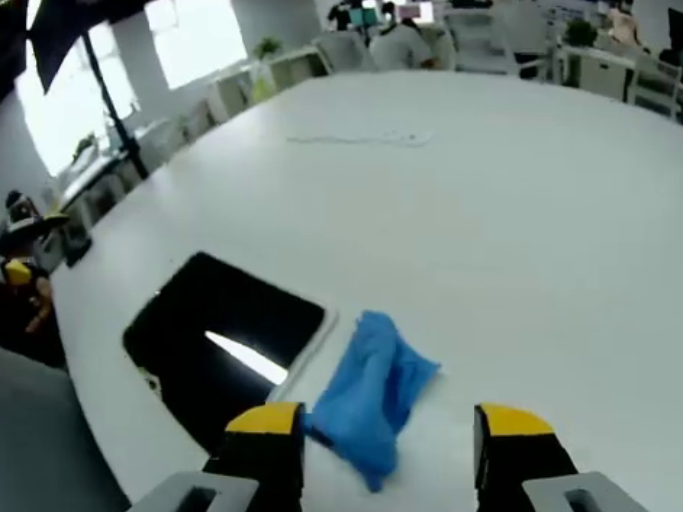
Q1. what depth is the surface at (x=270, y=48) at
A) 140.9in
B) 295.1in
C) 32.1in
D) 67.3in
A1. A)

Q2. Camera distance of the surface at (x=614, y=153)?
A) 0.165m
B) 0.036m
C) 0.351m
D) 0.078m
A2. C)

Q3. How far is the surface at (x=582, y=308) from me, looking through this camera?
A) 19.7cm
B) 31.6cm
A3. A)

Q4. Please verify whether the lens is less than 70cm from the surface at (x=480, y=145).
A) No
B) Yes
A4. B)

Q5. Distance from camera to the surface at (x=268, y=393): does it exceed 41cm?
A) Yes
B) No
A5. B)

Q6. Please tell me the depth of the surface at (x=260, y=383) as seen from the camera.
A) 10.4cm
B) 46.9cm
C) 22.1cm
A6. C)

